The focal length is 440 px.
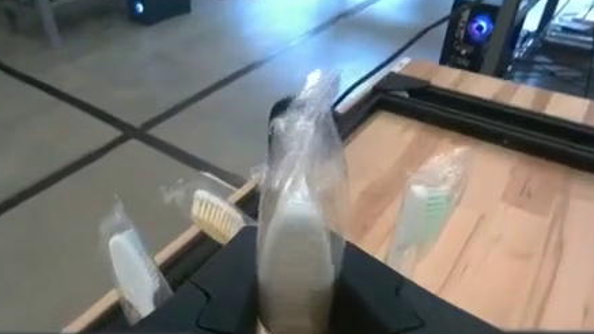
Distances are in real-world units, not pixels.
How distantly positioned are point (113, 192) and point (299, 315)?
182.0cm

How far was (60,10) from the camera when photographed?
3561mm

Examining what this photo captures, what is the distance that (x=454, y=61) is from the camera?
219.3cm

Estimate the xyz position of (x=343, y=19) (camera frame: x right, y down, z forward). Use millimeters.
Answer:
(335, -1100, 3331)

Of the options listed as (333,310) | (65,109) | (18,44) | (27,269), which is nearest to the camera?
(333,310)

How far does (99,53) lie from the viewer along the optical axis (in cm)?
286.1

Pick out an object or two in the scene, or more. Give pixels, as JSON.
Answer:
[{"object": "clear wrapper", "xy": [294, 236]}]

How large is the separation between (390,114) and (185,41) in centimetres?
270.6

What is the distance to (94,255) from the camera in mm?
1462

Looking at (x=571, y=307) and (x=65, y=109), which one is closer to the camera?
(x=571, y=307)

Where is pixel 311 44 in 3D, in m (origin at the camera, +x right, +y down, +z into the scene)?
(0.092, -0.829, 2.990)

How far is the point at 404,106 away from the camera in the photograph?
0.602m

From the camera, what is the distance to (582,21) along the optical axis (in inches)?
98.70

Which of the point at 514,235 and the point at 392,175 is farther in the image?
the point at 392,175

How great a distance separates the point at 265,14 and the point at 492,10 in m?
1.882

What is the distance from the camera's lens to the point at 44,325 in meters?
1.243

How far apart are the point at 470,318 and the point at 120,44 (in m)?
3.318

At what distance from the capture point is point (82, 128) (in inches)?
83.19
